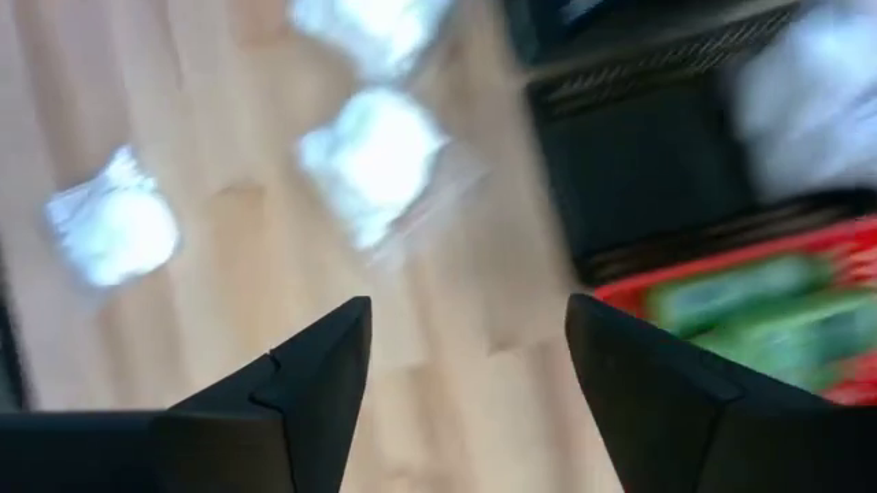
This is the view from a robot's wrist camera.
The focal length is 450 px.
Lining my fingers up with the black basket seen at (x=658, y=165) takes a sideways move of 125 millimeters right.
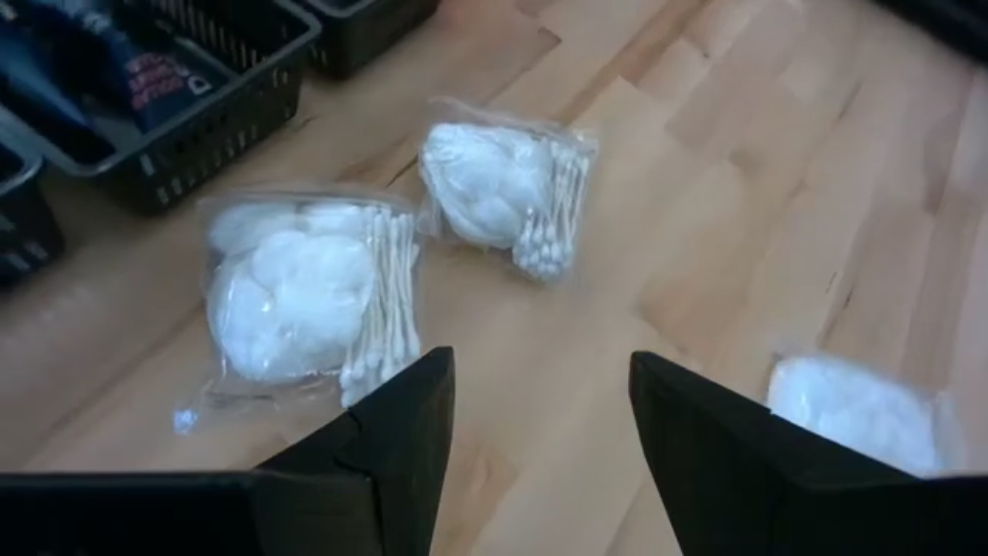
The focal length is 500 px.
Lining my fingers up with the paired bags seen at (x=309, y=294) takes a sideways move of 82 millimeters left.
